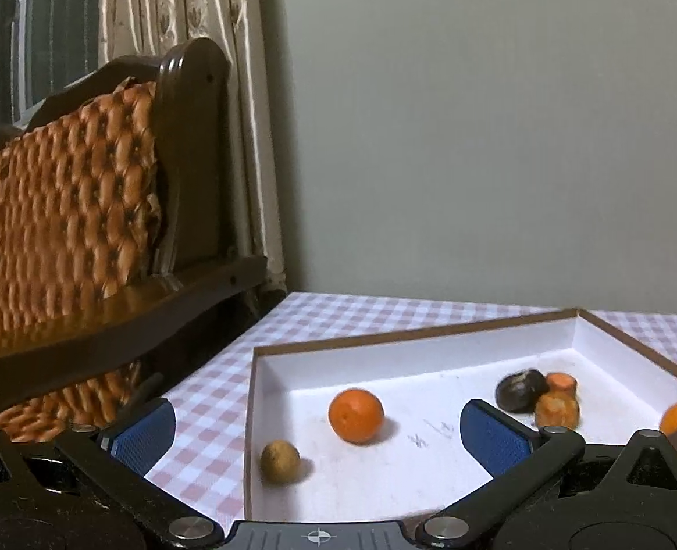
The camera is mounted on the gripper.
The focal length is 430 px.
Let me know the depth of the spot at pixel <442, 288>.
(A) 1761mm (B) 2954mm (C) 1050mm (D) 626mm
(D) 626mm
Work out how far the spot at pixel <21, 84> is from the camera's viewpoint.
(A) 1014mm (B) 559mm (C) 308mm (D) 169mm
(A) 1014mm
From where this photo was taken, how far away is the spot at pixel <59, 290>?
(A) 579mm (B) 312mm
(A) 579mm
